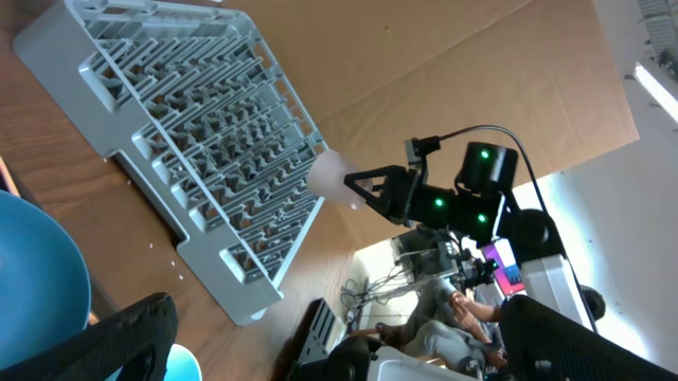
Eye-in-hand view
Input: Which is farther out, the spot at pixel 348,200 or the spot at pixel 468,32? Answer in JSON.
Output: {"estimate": "spot at pixel 468,32"}
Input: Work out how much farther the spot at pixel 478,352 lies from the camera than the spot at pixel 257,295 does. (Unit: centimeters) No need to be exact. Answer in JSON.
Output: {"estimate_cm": 125}
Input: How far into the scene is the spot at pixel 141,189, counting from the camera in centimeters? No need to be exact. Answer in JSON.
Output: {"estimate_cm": 48}
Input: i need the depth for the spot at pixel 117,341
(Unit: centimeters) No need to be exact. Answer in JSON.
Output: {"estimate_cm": 7}
